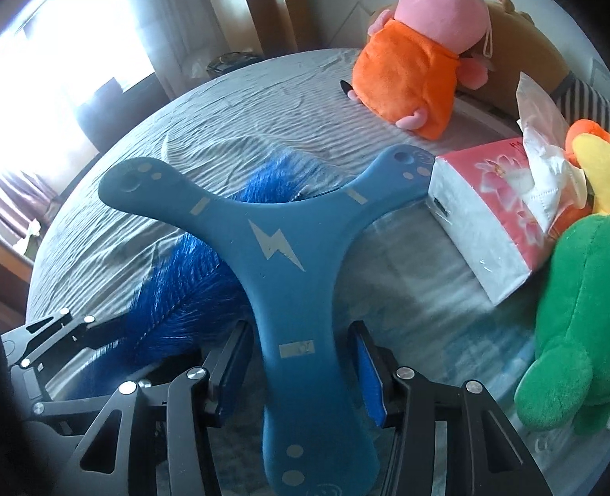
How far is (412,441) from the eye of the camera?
0.044 metres

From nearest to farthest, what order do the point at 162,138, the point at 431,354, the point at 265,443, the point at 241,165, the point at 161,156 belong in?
the point at 265,443 → the point at 431,354 → the point at 241,165 → the point at 161,156 → the point at 162,138

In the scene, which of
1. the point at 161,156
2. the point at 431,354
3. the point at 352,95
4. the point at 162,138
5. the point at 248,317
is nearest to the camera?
the point at 431,354

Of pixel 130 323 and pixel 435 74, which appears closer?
pixel 130 323

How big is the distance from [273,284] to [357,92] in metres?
0.224

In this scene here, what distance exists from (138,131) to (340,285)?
1.734ft

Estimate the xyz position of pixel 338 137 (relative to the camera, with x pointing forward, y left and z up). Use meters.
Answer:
(0.209, -0.031, 0.103)

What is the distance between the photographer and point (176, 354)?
11.5 centimetres

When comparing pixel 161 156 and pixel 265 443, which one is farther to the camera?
pixel 161 156

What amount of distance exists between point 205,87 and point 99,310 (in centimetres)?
48.6

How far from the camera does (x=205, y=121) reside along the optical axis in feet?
0.965

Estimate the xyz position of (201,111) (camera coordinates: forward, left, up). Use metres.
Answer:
(0.328, 0.169, 0.229)

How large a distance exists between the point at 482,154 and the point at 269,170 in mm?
162

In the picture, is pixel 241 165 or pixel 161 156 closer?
pixel 241 165

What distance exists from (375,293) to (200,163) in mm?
218

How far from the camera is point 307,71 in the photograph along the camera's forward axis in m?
0.335

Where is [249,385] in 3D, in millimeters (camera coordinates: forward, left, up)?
(114, 30, -74)

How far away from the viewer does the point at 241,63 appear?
52.4 centimetres

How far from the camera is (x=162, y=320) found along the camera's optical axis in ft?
0.397

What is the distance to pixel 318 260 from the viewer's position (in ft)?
0.388

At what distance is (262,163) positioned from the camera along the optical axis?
0.678ft

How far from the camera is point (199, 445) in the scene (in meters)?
0.042
